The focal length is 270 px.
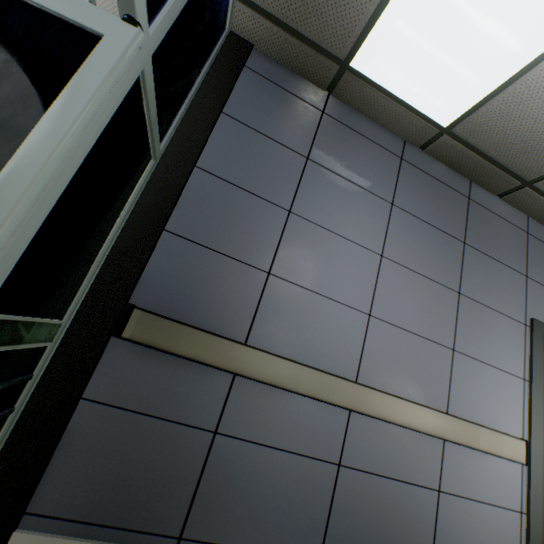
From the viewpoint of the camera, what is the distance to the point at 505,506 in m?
2.02

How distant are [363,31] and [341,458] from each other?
2805 millimetres

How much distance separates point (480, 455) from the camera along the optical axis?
204 centimetres

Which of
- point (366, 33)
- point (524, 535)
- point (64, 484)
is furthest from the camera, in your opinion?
point (524, 535)

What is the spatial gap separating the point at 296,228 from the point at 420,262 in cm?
112

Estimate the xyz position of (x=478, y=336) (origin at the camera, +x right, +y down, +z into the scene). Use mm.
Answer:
(1739, 539, 2285)

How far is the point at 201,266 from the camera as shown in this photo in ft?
5.48

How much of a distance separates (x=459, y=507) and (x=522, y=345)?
145 cm

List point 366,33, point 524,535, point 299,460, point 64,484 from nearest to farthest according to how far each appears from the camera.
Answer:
point 64,484 → point 299,460 → point 366,33 → point 524,535

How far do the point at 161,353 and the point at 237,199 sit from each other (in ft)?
3.50

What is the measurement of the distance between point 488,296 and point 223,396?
241 centimetres

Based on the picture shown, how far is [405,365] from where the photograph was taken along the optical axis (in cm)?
199

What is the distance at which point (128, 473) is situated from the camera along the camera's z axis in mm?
1351

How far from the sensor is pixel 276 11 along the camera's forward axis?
188 centimetres

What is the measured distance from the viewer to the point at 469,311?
2307 mm

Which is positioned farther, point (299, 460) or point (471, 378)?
point (471, 378)

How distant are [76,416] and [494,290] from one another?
10.5 ft

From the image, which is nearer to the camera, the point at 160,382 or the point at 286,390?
the point at 160,382

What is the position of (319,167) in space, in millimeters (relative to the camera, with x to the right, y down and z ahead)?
(366, -815, 2111)

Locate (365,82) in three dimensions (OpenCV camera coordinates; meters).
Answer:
(0.74, -1.49, 2.14)

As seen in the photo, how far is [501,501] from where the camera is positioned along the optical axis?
2018mm

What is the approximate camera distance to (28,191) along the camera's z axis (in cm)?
72

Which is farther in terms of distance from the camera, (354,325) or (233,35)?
(233,35)
